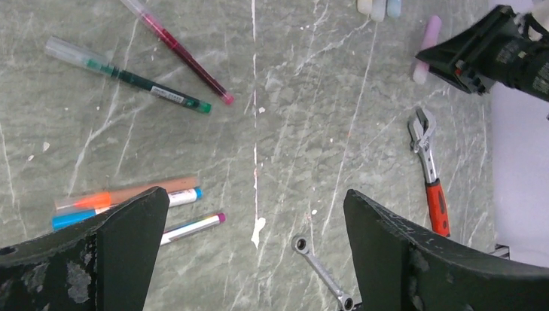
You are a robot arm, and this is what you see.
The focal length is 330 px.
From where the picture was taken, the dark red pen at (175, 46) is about 0.302 meters away.
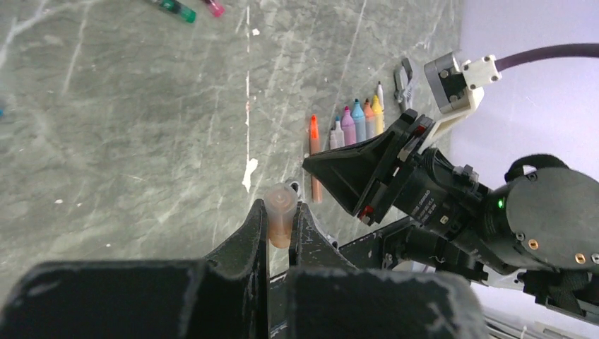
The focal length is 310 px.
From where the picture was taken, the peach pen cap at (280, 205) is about 0.120 meters away.
